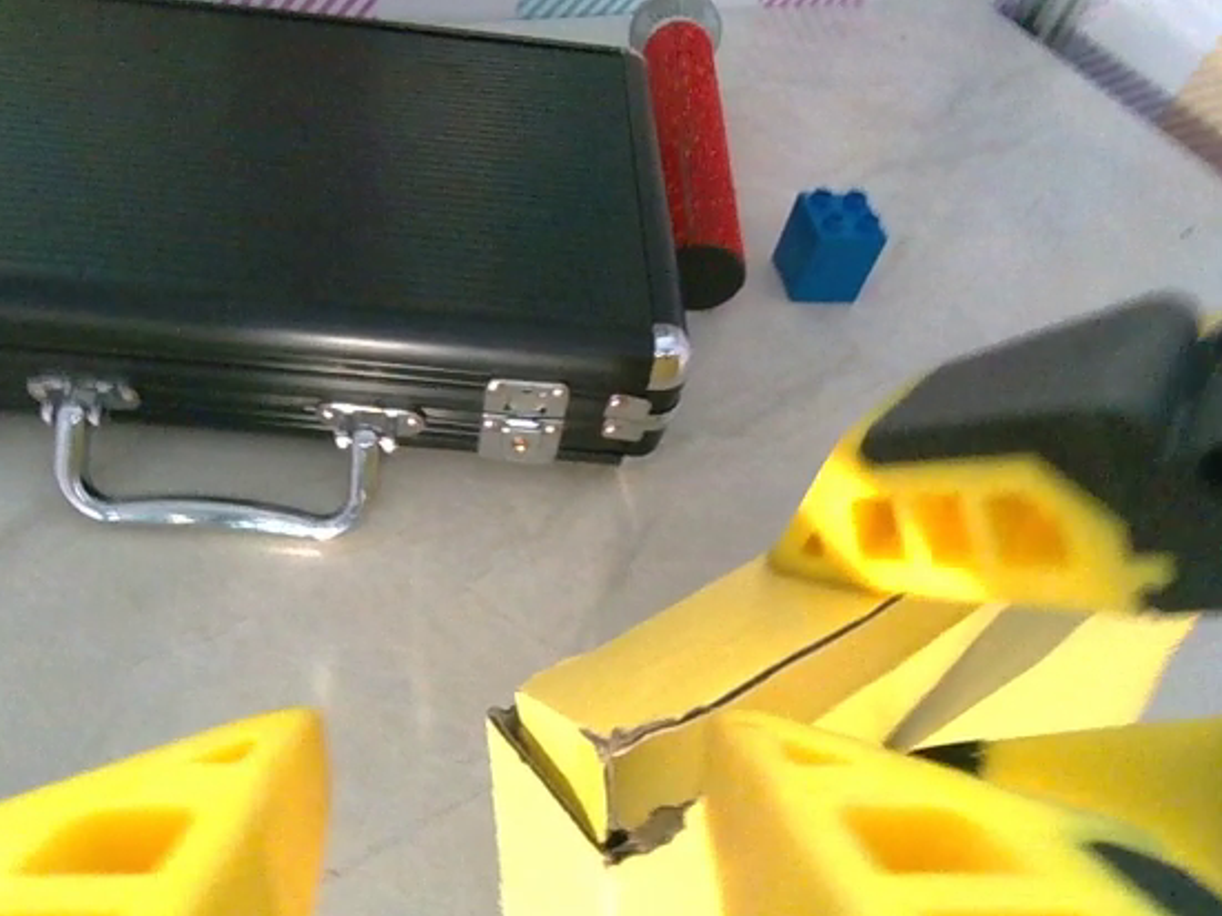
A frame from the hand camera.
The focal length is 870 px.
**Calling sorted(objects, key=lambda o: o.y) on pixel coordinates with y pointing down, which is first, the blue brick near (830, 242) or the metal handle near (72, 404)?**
the blue brick

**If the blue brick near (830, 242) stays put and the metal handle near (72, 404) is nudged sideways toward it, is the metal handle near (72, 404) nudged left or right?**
right

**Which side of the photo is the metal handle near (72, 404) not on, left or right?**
right

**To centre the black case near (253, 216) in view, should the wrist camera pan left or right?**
left

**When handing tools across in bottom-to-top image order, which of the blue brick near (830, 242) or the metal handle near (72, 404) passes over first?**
the metal handle

